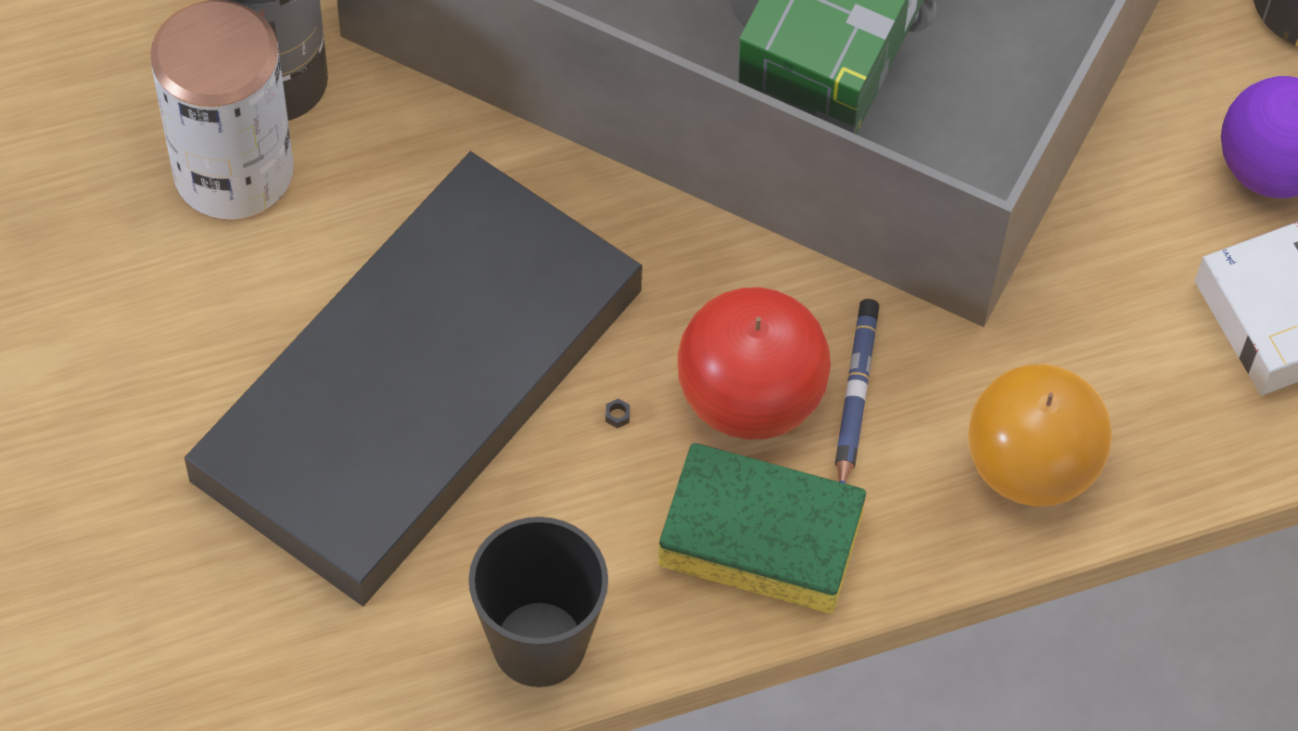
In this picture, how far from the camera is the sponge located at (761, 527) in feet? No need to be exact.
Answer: 5 feet
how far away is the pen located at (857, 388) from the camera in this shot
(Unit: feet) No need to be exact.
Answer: 6 feet
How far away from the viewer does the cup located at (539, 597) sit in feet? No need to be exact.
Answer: 5 feet
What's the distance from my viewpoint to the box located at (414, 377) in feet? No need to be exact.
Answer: 6 feet
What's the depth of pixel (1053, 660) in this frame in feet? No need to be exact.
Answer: 8 feet
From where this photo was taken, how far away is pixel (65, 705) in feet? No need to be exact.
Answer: 5 feet
